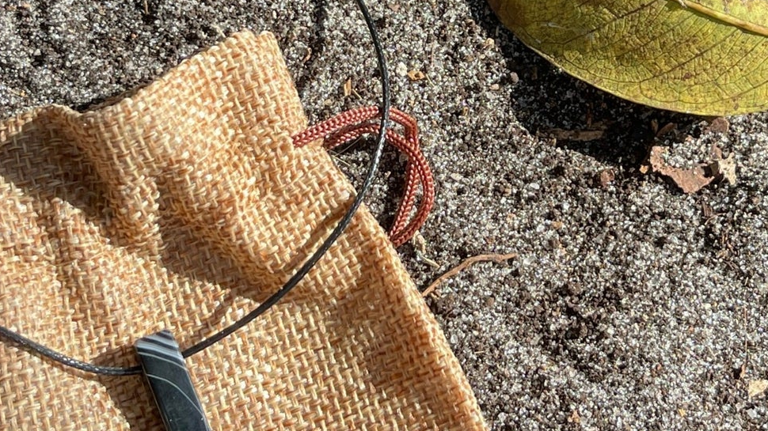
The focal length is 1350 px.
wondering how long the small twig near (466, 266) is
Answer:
Approximately 19 millimetres.
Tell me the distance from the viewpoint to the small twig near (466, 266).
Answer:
The depth is 253 millimetres.
